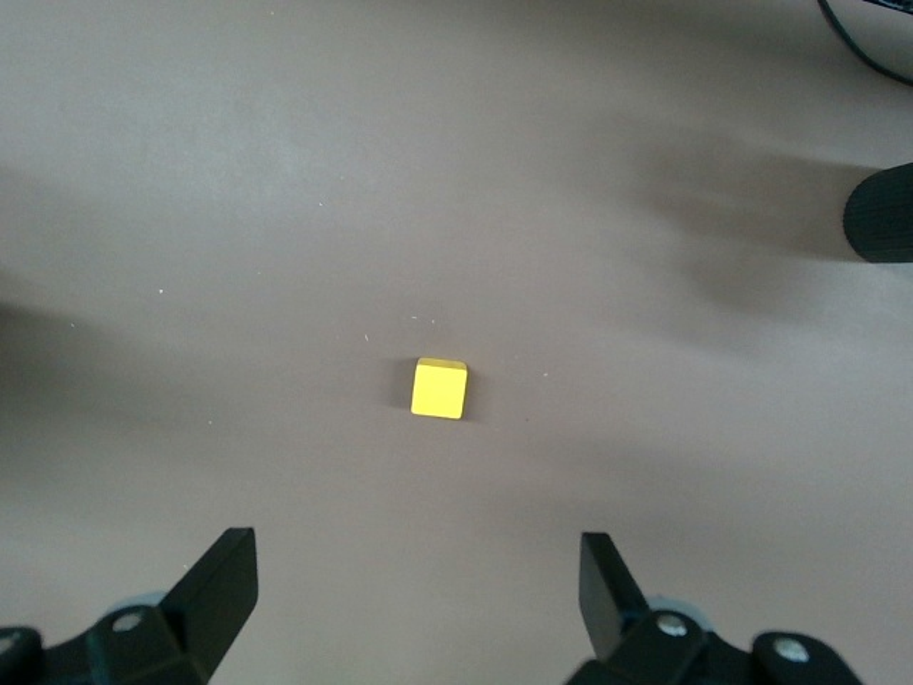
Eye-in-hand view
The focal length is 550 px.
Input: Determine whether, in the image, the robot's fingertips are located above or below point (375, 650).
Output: above
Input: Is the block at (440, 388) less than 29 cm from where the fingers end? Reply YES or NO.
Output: NO
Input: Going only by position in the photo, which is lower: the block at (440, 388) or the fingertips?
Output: the fingertips
